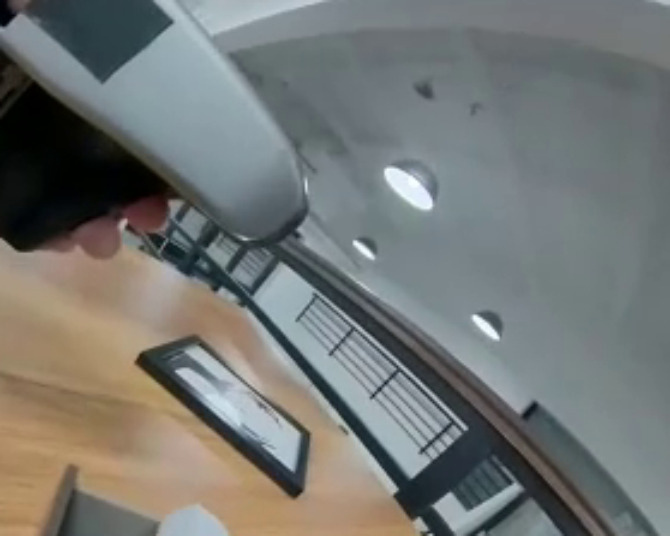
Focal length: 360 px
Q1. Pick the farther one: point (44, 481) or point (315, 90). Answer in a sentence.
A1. In terms of distance to the camera, between point (44, 481) and point (315, 90) the larger belongs to point (315, 90).

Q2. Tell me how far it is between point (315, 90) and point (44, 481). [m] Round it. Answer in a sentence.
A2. The direct distance between point (315, 90) and point (44, 481) works out to 6.0 m.

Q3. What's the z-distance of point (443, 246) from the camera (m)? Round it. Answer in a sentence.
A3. From the lens, point (443, 246) is about 6.9 m away.

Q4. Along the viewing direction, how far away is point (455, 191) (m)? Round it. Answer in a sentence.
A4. In camera coordinates, point (455, 191) has a depth of 5.6 m.

